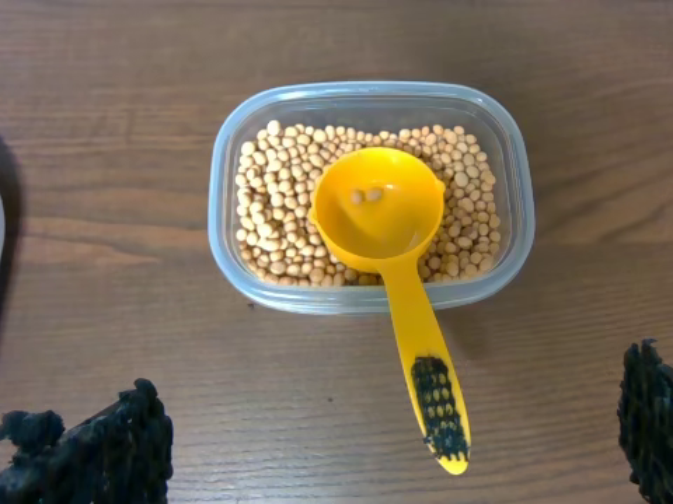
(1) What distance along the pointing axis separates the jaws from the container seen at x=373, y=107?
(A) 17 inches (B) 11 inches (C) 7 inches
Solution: (C) 7 inches
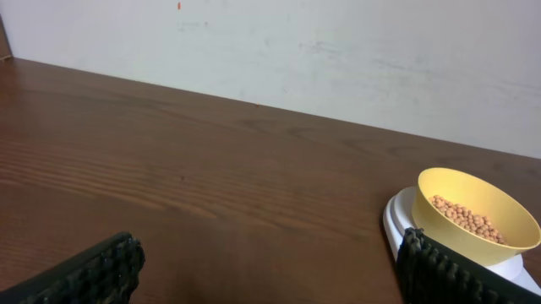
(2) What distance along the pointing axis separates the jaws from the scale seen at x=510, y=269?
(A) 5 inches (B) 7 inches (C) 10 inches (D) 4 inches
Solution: (A) 5 inches
